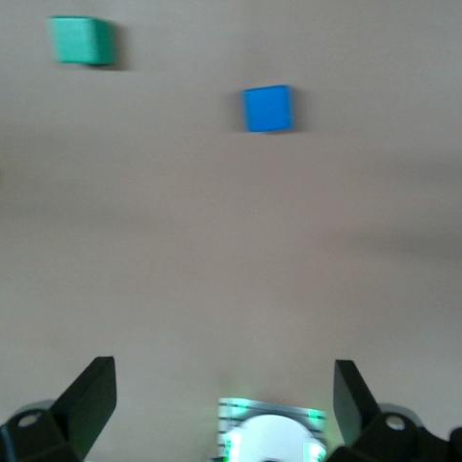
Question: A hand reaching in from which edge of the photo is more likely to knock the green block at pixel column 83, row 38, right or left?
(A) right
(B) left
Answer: (B)

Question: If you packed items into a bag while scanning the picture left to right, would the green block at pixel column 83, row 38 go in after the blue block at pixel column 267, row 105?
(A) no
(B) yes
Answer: (A)

